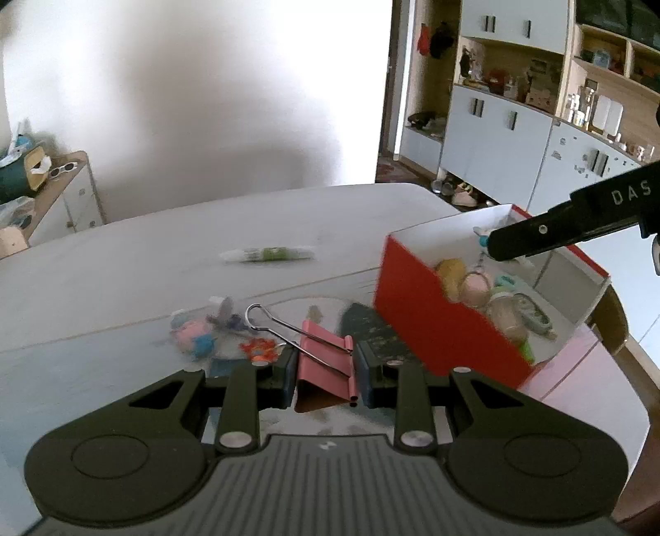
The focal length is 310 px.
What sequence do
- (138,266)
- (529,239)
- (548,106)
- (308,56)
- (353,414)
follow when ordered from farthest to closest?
1. (548,106)
2. (308,56)
3. (138,266)
4. (353,414)
5. (529,239)

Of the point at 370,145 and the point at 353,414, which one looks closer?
the point at 353,414

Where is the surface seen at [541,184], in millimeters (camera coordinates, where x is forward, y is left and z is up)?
(1641, -1437, 594)

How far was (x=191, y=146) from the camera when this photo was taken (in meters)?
1.043

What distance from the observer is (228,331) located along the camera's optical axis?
13.55 inches

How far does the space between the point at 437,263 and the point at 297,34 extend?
1067mm

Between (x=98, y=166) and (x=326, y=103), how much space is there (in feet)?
3.173

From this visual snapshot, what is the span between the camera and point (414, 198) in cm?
66.2

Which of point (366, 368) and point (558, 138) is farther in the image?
point (558, 138)

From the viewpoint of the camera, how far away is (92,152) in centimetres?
85.5

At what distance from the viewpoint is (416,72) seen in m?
2.498

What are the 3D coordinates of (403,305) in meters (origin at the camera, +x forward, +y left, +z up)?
(0.336, -0.084, -0.037)

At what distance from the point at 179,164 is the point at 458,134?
2.168 meters

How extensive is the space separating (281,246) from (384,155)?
2.993m

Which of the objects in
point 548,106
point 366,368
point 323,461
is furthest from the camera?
point 548,106

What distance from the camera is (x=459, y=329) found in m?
0.267

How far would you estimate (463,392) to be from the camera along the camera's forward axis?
0.076 m

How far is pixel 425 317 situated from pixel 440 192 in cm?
250.2

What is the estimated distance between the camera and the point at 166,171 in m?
1.057

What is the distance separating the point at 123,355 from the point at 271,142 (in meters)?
1.074

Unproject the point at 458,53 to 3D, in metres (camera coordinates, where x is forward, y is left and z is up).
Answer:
(1.904, -1.084, 1.836)

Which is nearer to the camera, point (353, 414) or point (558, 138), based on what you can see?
point (353, 414)

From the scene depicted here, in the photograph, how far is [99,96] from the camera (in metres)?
0.748
